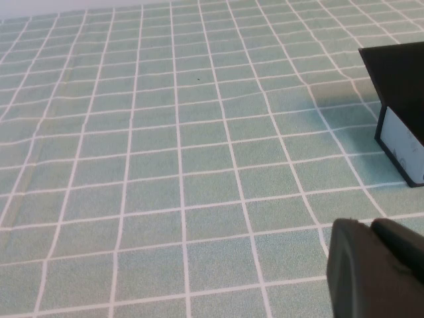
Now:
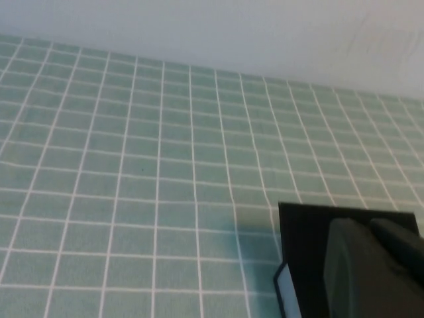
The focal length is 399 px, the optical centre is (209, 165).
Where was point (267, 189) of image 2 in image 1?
[342, 68]
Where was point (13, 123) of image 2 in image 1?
[62, 70]
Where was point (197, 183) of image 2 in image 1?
[260, 78]
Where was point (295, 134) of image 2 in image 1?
[359, 21]
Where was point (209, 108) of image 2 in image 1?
[257, 21]
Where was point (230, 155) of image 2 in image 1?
[290, 51]
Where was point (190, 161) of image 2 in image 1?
[247, 64]
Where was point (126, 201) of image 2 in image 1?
[187, 105]
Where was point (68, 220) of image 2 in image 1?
[132, 129]
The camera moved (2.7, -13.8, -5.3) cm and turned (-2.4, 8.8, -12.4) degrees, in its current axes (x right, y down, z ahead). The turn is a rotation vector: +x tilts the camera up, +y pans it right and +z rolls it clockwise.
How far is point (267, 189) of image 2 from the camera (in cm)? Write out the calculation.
In image 1: (342, 68)
Lens distortion: small
Without the rotation = (342, 68) rotated by (2.4, -8.8, 12.4) degrees = (297, 78)
Parallax in y = 78 - 189 = -111 px
Pixels from centre = 78 - 165 = -87 px
Depth = (focal length * move down - pixels from centre * move ahead) / parallax = (399 * (-13.8) - (-87) * (-5.3)) / (-111) = (-5506.2 - 461.1) / (-111) = -5967.3 / (-111) = 53.8 cm
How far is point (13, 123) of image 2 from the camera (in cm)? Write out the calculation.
In image 1: (62, 70)
Lens distortion: small
Without the rotation = (62, 70) rotated by (2.4, -8.8, 12.4) degrees = (14, 6)
Parallax in y = 6 - 123 = -117 px
Pixels from centre = 6 - 165 = -159 px
Depth = (focal length * move down - pixels from centre * move ahead) / parallax = (399 * (-13.8) - (-159) * (-5.3)) / (-117) = (-5506.2 - 842.7) / (-117) = -6348.9 / (-117) = 54.3 cm
